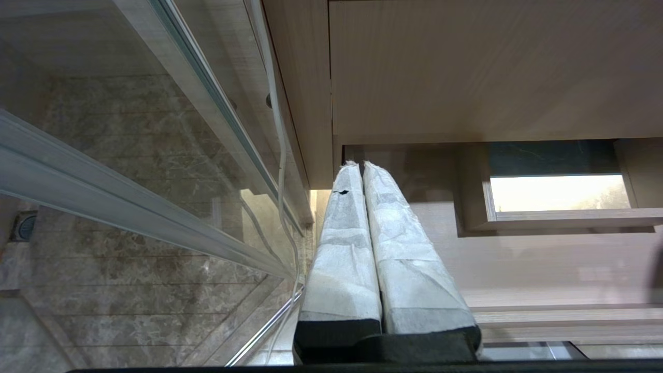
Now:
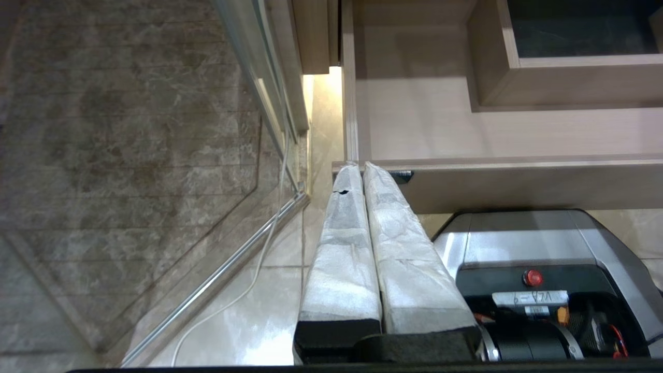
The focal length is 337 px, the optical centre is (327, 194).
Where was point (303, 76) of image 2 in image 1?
[308, 191]
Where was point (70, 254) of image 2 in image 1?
[101, 339]
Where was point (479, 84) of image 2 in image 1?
[464, 213]
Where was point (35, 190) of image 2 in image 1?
[68, 277]
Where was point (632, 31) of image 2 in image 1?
[598, 154]
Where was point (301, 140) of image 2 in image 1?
[307, 233]
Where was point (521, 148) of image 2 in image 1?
[500, 271]
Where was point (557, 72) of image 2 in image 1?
[528, 221]
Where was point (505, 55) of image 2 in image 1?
[484, 207]
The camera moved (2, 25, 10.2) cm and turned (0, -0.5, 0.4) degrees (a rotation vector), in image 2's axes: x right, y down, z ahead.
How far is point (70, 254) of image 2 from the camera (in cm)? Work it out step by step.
In image 1: (101, 339)
Lens distortion: small
Without the rotation = (101, 339) rotated by (0, 0.5, -0.4) degrees = (106, 340)
Shift in y = 340 - 254 = 86 px
Pixels from centre = 340 - 194 = 146 px
Depth = (focal length · move down - pixels from centre · move ahead) / shift = (337 · 25 - 146 · 10.2) / 86 = (8425 - 1489.2) / 86 = 6935.8 / 86 = 80.6 cm
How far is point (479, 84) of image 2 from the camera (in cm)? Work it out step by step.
In image 1: (464, 213)
Lens distortion: small
Without the rotation = (464, 213) rotated by (0, 0.5, -0.4) degrees = (468, 212)
Shift in y = 212 - 84 = 128 px
Pixels from centre = 212 - 194 = 18 px
Depth = (focal length · move down - pixels from centre · move ahead) / shift = (337 · 25 - 18 · 10.2) / 128 = (8425 - 183.6) / 128 = 8241.4 / 128 = 64.4 cm
